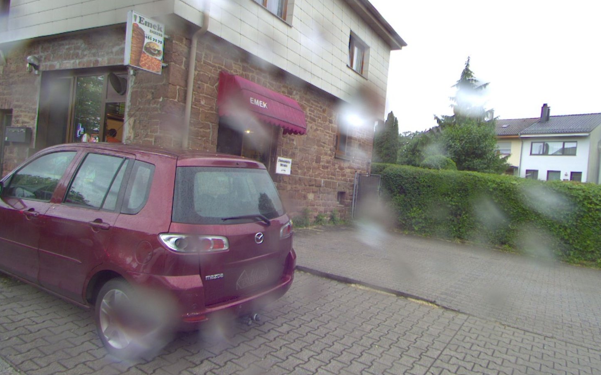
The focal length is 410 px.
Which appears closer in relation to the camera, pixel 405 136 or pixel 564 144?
pixel 564 144

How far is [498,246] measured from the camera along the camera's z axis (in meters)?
11.3

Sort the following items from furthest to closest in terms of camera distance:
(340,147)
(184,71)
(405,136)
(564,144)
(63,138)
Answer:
(405,136) → (564,144) → (340,147) → (63,138) → (184,71)

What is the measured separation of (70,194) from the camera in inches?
141

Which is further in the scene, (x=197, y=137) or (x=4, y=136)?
(x=4, y=136)

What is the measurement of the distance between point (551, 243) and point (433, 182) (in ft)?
12.0

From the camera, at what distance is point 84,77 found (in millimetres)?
9581

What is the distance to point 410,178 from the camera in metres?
12.8

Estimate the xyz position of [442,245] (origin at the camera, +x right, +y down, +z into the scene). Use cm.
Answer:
(384, 152, 1071)

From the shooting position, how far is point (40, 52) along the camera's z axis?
10.2 meters

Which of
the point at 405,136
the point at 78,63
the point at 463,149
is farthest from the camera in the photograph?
the point at 405,136

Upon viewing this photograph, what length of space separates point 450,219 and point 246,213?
1007cm

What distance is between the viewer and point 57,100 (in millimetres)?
10293

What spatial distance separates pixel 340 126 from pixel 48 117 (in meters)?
8.07

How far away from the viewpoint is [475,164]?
17463 mm

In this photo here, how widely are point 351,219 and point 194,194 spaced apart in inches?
444

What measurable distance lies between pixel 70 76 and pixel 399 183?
30.5 feet

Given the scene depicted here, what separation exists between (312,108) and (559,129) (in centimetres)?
3429

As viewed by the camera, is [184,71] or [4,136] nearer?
[184,71]

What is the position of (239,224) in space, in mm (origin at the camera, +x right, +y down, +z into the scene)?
(-462, 270, 3178)

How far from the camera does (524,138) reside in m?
38.8

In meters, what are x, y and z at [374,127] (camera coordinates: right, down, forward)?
(2.83, -2.19, 15.39)

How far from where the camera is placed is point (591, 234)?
1006 centimetres
